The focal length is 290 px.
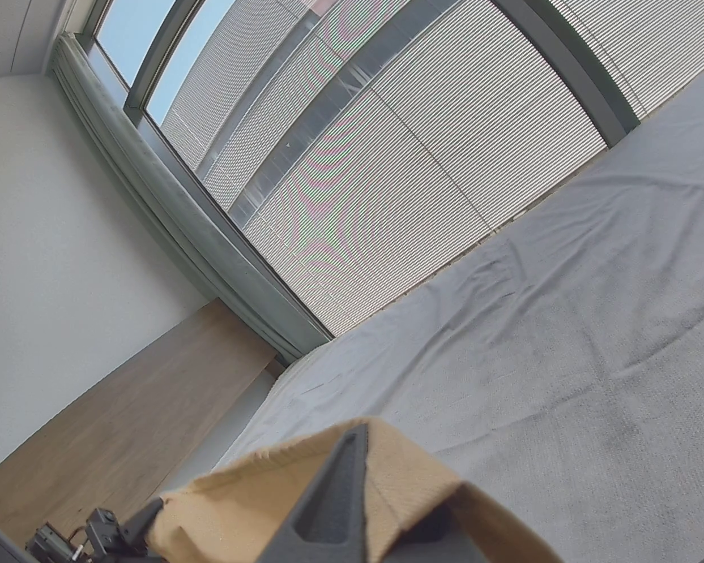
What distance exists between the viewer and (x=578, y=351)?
27.1cm

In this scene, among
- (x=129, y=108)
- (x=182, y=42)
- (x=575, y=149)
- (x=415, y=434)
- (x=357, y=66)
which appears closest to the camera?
(x=415, y=434)

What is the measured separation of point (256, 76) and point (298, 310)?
39.62 inches

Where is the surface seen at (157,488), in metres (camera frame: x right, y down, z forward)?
(-0.628, 0.660, 0.721)

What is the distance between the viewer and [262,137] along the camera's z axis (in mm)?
1123

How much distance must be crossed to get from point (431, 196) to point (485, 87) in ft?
1.356

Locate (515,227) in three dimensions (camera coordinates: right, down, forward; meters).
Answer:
(0.443, -0.146, 0.723)

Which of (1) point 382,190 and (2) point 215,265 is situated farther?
(2) point 215,265

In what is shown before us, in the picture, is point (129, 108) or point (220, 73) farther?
point (129, 108)

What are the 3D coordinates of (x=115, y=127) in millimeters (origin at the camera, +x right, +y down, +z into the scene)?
(-1174, -743, 1105)

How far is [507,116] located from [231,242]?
1219mm

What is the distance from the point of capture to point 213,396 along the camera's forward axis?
3.448 ft

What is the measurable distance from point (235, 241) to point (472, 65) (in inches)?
46.73

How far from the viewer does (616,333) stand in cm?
24.2

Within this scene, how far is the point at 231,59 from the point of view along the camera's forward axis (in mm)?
1028

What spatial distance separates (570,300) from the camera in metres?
0.343

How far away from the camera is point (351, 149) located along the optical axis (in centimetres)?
101.7

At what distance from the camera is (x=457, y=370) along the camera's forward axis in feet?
1.405

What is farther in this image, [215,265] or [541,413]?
[215,265]

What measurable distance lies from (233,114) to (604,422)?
146.8cm

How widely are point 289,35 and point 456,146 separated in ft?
2.557

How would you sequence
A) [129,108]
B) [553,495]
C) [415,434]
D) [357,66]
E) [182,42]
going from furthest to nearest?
1. [129,108]
2. [182,42]
3. [357,66]
4. [415,434]
5. [553,495]

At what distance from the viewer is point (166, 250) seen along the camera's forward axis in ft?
4.376
